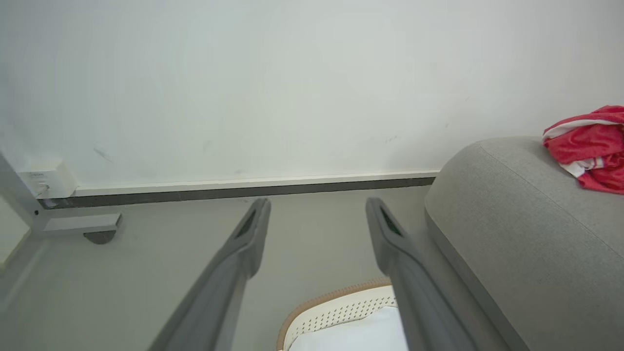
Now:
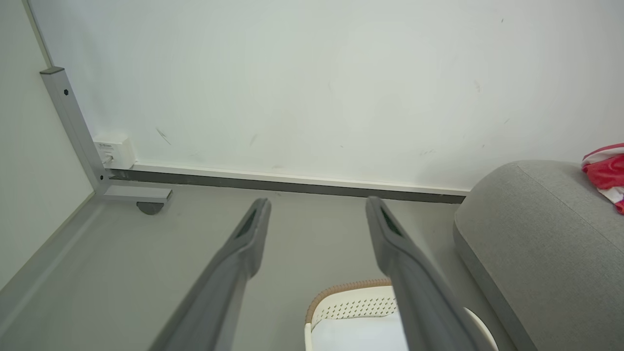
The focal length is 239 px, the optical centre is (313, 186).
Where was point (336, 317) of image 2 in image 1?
[313, 329]
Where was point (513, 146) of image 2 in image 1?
[475, 124]
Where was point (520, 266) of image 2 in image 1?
[491, 249]
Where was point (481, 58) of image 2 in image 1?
[436, 37]
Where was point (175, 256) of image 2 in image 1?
[134, 287]
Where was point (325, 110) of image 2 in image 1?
[280, 107]
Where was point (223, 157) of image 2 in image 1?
[176, 169]
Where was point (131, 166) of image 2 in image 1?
[73, 193]
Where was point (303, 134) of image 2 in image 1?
[261, 135]
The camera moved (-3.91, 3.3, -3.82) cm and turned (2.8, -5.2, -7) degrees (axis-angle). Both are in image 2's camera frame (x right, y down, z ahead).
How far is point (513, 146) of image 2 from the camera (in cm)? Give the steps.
Same point in image 1: (475, 124)
Lens distortion: small
Corrected for the turn = (475, 124) rotated by (-2.8, 5.2, 7) degrees = (513, 155)
Parallax in y = 155 − 146 = 9 px, too small to triangulate
Depth ≈ 80.2 cm
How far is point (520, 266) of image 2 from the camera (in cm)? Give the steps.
Same point in image 1: (491, 249)
Lens distortion: too large to triangulate
Depth ≈ 47.9 cm
